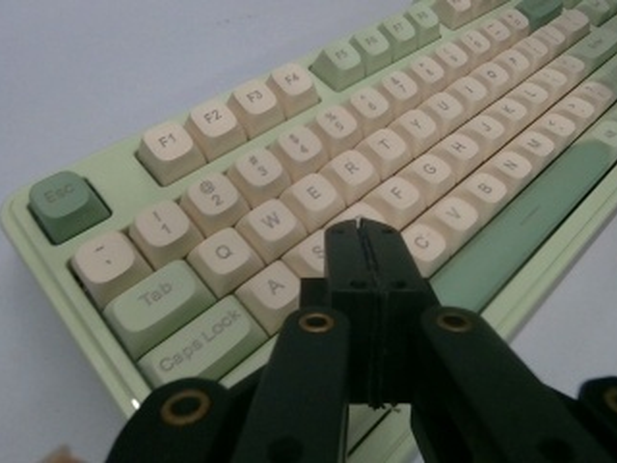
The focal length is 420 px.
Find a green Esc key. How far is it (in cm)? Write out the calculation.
Position in the image: (68, 207)
Edges: (36, 220), (92, 189)
Apparent span = √((92 − 36)² + (220 − 189)²) = 64 px
True span ≈ 1.9 cm
Distance from the camera = focal length × true span ÷ apparent span = 420 × 1.9 ÷ 64 = 12.5 cm
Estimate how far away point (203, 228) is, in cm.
13.7
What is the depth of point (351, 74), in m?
0.182
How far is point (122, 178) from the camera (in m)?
0.146
